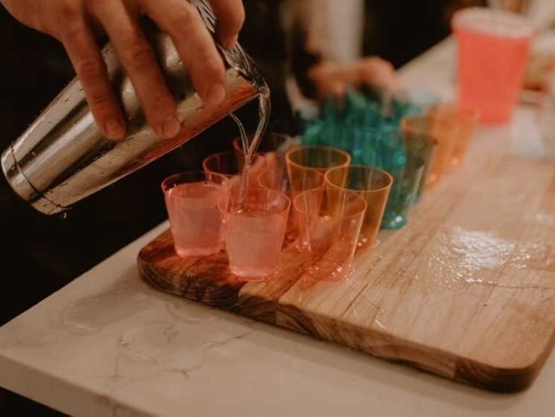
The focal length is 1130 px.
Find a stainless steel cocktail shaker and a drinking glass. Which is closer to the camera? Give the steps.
Stainless steel cocktail shaker: pixel (97, 159), depth ≈ 73.2 cm
Drinking glass: pixel (490, 59), depth ≈ 115.6 cm
Comparison: 73.2 < 115.6
Answer: stainless steel cocktail shaker
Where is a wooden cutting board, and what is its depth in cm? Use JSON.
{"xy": [435, 277], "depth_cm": 78.6}
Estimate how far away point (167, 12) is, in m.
0.669
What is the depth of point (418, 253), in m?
0.820
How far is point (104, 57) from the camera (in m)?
0.696
